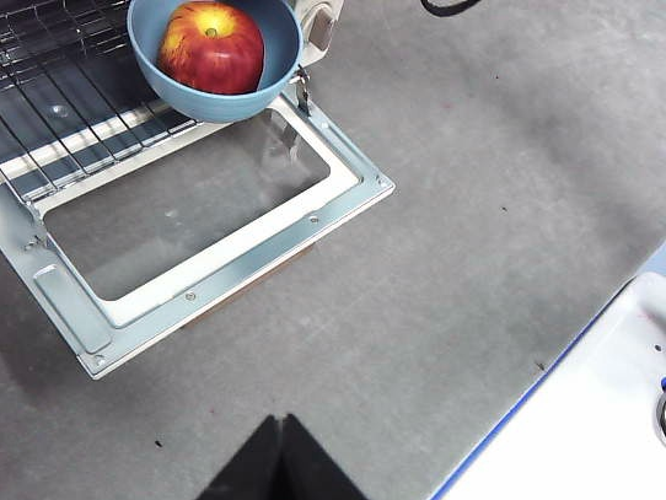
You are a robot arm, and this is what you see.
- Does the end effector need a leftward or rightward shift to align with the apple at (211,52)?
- Left, I think.
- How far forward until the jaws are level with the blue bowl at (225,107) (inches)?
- Close to 12.6 in.
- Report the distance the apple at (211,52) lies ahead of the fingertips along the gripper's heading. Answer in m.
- About 0.336 m along the axis.
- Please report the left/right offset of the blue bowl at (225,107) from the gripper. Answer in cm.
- It's 4.2 cm to the left.
